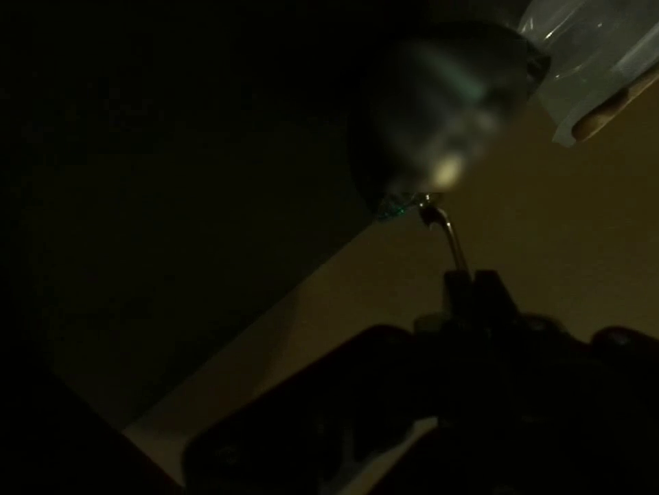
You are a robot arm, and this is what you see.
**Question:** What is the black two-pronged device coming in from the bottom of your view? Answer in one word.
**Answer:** Gripper

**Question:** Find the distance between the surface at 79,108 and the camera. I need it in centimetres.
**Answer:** The camera is 16.5 cm from the surface at 79,108.

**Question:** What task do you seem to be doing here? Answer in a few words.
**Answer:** Handling a thin, curved shiny piece

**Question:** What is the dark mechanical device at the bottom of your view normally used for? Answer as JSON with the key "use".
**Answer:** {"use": "grasping and holding objects"}

